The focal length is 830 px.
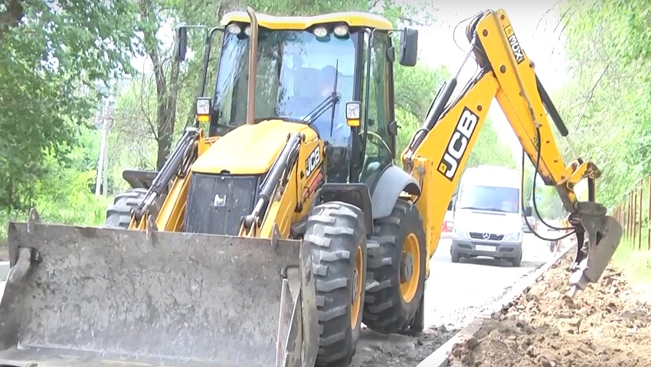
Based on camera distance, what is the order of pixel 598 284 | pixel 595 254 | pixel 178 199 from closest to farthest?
pixel 178 199 → pixel 595 254 → pixel 598 284

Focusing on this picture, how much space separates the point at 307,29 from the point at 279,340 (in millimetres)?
3365

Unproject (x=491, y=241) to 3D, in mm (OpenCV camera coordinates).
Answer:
(4074, 1440, 20359)

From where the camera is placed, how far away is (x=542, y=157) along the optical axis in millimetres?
9922

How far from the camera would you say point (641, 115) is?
50.0ft

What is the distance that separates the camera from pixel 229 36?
774 centimetres

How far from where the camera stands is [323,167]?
7.25 m

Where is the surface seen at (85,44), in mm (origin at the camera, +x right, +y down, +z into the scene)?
(-4335, -2510, 14961)

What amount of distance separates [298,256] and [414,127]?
24621mm

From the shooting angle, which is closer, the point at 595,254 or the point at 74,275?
the point at 74,275

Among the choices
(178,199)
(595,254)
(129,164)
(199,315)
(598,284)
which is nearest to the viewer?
(199,315)

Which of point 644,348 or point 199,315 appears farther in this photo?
point 644,348

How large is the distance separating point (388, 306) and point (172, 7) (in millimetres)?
12496

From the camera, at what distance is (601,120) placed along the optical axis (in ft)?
65.1

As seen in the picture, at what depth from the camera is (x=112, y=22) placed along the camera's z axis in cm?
1534

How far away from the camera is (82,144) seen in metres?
17.2

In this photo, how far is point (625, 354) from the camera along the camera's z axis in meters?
7.43

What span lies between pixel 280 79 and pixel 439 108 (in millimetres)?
2518

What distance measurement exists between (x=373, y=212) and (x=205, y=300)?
2445 millimetres

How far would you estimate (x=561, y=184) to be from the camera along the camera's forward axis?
398 inches

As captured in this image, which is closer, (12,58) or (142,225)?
(142,225)

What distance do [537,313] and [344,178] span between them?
3.92 metres

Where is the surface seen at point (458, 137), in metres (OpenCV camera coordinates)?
(1.47, -0.51, 9.18)
